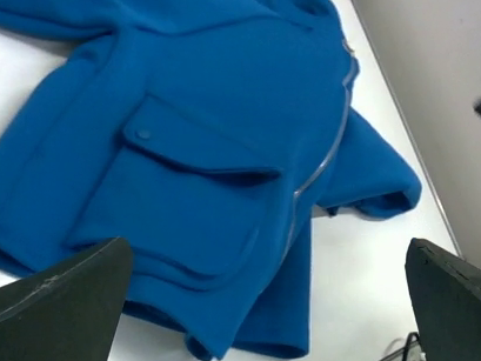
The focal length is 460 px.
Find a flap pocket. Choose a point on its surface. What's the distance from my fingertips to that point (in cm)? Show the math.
Where the fingertips would meet: at (266, 247), depth ≈ 14.9 cm
Flap pocket: at (187, 149), depth ≈ 48.0 cm
Ahead = object depth − fingertip depth = 48.0 − 14.9 = 33.1 cm
Right of the fingertips ≈ -9.5 cm
Down from the fingertips ≈ -6.5 cm
Total distance = √(ahead² + right² + down²) = √(33.1² + (-9.5)² + (-6.5)²) = 35.0 cm
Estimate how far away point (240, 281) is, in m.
0.428
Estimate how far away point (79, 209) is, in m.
0.394
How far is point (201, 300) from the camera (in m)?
0.388
